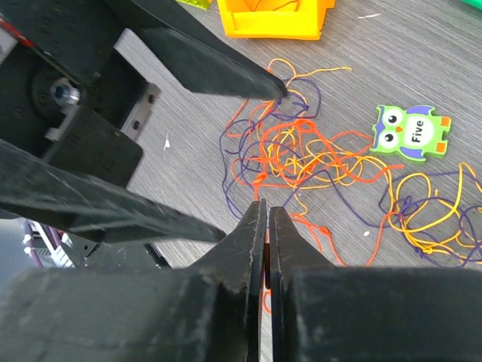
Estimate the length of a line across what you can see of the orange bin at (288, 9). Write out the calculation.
True span ≈ 12.3 cm
Endpoints: (219, 9), (327, 9)
Apparent span = 327 - 219 = 108 px
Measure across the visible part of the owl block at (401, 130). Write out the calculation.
True span ≈ 6.6 cm
Endpoints: (373, 126), (444, 137)
Apparent span = √((444 - 373)² + (137 - 126)²) = 72 px
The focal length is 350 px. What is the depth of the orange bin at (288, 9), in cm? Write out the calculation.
Depth = focal length · true span / apparent span = 350 · 12.3 / 108 = 39.9 cm
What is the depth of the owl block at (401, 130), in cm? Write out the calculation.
Depth = focal length · true span / apparent span = 350 · 6.6 / 72 = 32.1 cm
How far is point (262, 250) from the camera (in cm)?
9.7
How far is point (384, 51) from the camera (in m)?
0.371
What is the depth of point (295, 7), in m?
0.422
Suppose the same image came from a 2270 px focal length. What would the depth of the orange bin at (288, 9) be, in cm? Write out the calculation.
Depth = focal length · true span / apparent span = 2270 · 12.3 / 108 = 258.5 cm
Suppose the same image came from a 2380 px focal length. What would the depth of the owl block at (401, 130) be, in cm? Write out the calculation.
Depth = focal length · true span / apparent span = 2380 · 6.6 / 72 = 218.2 cm
